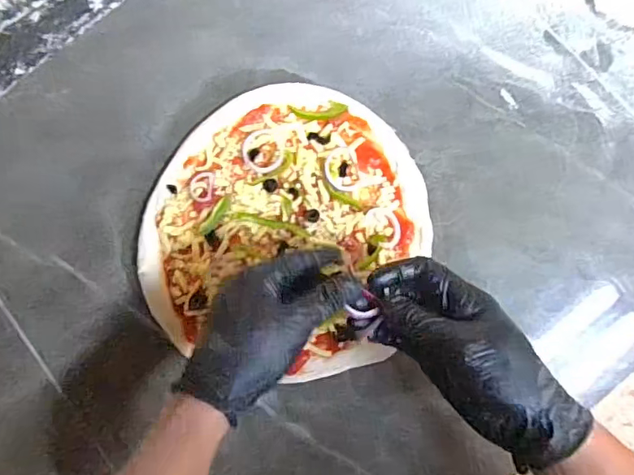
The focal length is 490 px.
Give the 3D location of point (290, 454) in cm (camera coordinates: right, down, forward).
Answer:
(-2.7, 19.8, 46.3)

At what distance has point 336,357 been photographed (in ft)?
1.51

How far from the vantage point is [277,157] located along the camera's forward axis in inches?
18.48

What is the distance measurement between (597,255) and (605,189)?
64mm

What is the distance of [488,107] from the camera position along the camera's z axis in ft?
1.62

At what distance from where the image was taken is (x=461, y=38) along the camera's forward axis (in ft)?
1.64

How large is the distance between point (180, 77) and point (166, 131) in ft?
0.20

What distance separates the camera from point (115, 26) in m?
0.48

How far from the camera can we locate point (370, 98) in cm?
49.3

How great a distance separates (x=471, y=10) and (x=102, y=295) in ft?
1.55

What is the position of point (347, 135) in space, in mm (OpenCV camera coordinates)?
(28, -102, 478)

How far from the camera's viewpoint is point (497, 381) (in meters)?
0.34

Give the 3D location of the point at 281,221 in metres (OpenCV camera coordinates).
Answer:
(-0.036, -0.017, 0.467)

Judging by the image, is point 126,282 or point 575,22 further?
point 575,22

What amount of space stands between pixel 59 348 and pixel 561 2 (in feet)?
2.00

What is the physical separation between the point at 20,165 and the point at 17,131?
1.42 inches

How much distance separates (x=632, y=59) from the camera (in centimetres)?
50.8

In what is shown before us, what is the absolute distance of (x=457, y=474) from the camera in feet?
1.51

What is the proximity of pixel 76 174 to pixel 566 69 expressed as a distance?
50.7 cm
